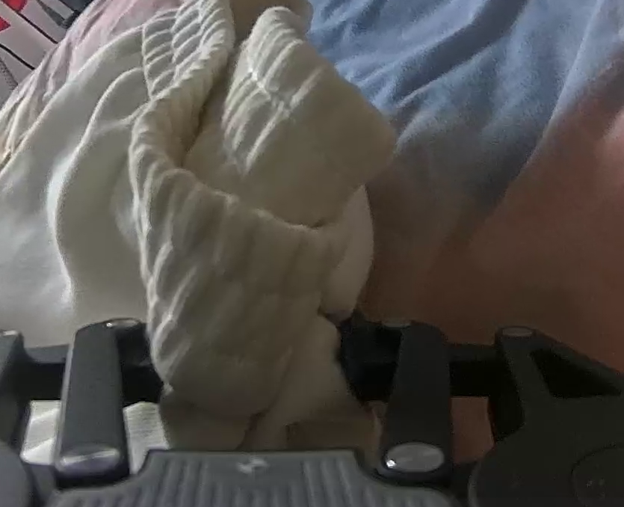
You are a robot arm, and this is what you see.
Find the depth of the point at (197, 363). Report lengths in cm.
~9.6 cm
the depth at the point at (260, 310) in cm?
~9.7 cm
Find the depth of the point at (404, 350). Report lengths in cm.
~9.2 cm
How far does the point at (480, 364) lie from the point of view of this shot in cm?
~9.2 cm
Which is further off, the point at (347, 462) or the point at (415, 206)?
the point at (415, 206)
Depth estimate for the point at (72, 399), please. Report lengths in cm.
~7.2 cm
